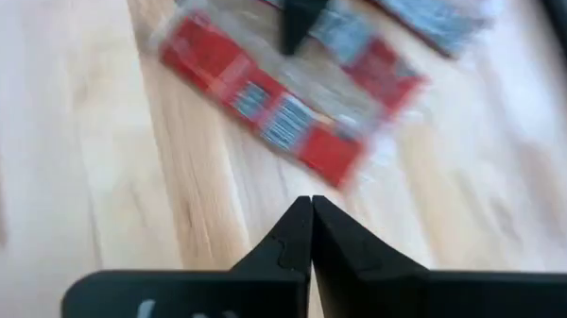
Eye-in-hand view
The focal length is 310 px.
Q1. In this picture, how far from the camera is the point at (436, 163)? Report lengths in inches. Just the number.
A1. 9.7

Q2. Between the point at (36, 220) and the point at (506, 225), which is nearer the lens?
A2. point at (36, 220)

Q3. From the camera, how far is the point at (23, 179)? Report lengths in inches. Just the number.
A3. 7.1

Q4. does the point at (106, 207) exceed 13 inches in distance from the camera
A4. no

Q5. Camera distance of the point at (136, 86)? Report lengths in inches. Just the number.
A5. 8.3

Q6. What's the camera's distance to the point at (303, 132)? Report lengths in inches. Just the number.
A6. 8.7

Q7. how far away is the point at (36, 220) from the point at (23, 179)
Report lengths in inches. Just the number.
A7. 1.0

